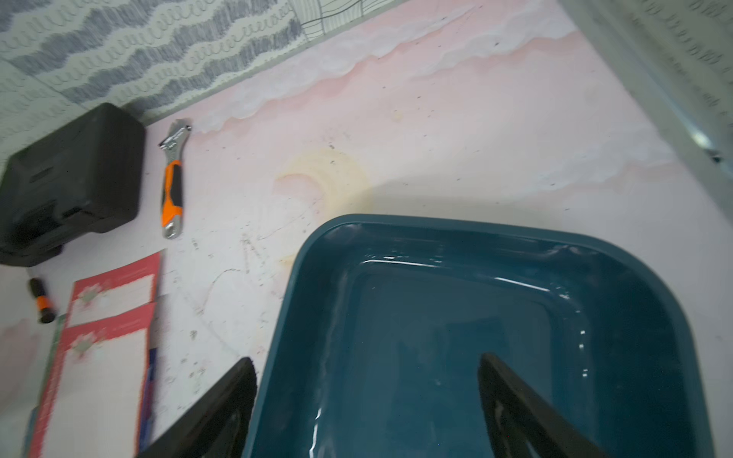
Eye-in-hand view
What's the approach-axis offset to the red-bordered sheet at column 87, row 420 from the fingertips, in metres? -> Looks like 0.108 m.
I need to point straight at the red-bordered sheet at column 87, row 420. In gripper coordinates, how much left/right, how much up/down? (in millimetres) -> It's 324 mm left and 239 mm down.
